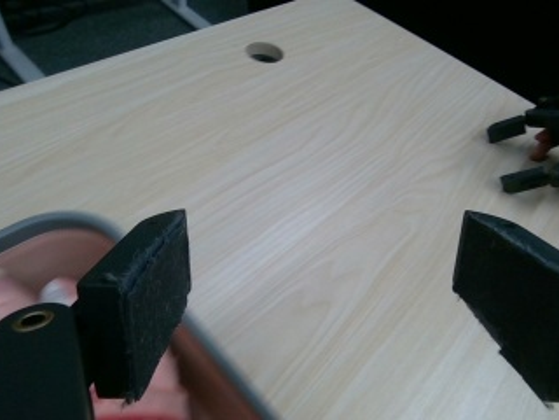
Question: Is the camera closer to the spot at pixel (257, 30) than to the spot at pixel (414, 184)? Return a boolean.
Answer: false

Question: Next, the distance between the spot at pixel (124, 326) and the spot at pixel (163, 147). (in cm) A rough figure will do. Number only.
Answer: 32

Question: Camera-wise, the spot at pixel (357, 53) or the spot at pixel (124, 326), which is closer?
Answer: spot at pixel (124, 326)

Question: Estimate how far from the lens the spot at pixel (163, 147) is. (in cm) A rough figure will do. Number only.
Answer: 36

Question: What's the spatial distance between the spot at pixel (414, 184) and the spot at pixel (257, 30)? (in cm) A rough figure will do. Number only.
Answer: 31

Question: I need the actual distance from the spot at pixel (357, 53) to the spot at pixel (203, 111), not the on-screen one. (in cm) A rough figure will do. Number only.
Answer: 25

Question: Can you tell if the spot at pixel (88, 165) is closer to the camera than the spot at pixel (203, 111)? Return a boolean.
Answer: true

